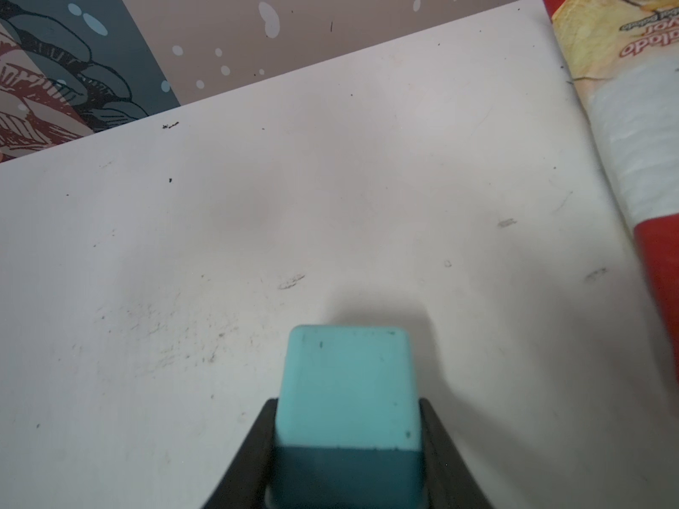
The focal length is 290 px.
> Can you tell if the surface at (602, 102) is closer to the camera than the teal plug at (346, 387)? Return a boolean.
False
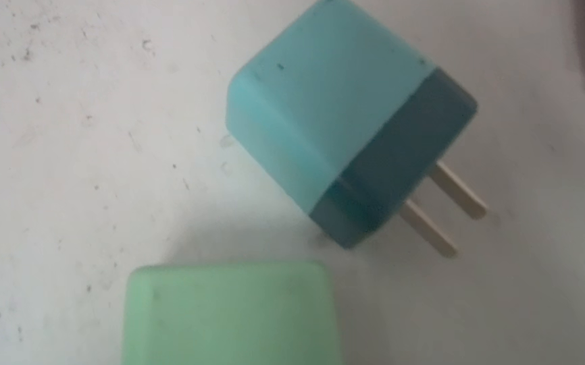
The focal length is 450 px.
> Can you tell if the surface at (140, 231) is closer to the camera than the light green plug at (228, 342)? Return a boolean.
False
